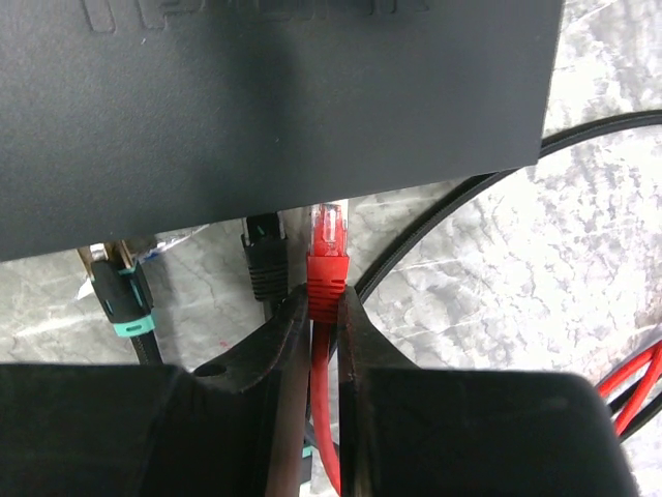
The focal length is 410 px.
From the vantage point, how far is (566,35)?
139mm

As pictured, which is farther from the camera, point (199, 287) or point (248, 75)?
point (199, 287)

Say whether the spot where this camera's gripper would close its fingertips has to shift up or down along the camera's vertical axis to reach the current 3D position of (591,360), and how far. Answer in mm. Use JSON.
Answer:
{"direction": "down", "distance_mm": 49}

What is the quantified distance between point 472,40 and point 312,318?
0.09 meters

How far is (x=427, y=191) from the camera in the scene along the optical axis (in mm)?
150

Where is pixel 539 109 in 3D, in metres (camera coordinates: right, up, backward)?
(0.059, 0.040, -0.119)

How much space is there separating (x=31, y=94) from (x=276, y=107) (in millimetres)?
49

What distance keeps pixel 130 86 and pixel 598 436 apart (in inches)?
3.80

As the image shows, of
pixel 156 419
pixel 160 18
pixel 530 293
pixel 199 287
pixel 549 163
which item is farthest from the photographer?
pixel 530 293

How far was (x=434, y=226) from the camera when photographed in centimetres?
15.3

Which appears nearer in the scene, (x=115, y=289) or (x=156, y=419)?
(x=156, y=419)

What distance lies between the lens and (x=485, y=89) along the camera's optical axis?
0.11m

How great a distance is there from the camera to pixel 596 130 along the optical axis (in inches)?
6.18

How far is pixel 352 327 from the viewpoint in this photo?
0.10 meters

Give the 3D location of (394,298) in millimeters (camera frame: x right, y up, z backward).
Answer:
(23, -22, -168)

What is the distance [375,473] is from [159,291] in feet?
0.40

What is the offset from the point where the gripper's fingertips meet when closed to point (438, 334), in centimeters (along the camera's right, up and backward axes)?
(5.0, -2.2, -3.6)

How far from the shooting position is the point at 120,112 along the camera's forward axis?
8.7cm

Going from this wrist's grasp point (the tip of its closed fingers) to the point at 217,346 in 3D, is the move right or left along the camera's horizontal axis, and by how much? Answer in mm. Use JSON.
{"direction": "left", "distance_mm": 40}

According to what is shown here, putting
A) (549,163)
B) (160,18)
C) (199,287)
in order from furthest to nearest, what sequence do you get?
(549,163)
(199,287)
(160,18)

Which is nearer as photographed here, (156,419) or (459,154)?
(156,419)

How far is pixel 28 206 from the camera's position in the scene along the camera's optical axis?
8.9 cm

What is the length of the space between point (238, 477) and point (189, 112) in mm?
74

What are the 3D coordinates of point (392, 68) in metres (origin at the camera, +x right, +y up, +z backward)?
(0.013, 0.044, -0.101)

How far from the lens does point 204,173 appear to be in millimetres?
97

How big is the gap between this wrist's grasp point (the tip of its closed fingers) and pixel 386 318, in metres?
0.04

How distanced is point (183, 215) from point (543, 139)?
13.4cm
